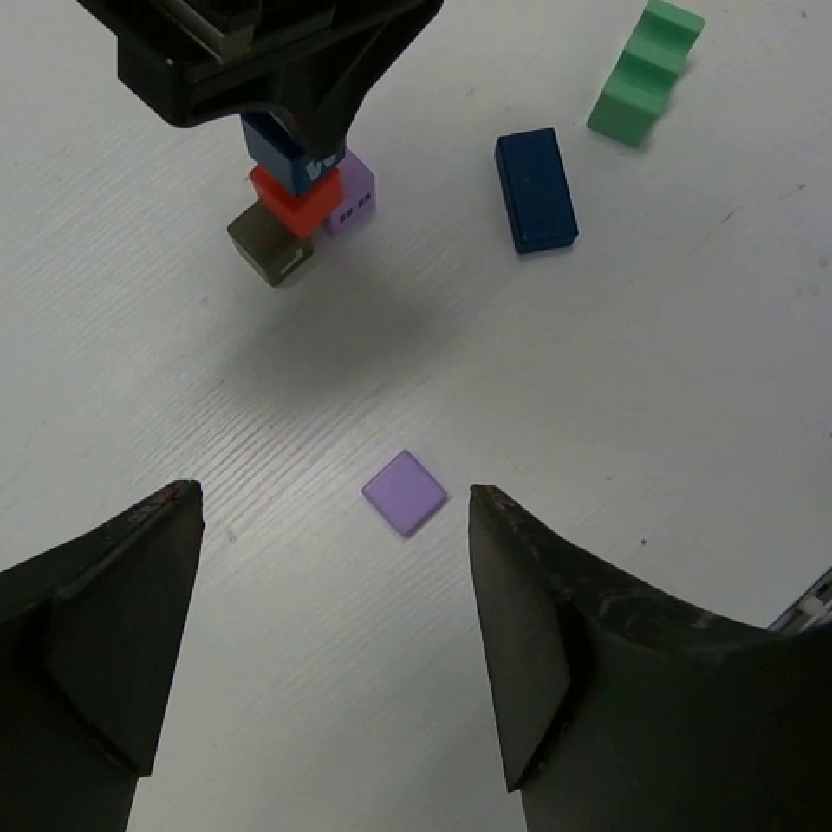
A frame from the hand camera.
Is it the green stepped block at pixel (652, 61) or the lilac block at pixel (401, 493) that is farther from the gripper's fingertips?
green stepped block
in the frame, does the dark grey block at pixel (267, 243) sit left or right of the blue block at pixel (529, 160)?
left
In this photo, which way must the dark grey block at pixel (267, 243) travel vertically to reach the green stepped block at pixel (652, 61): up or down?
up
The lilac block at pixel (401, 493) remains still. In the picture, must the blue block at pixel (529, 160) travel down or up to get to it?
down
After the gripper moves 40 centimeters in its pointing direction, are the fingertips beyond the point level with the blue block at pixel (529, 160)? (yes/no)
yes
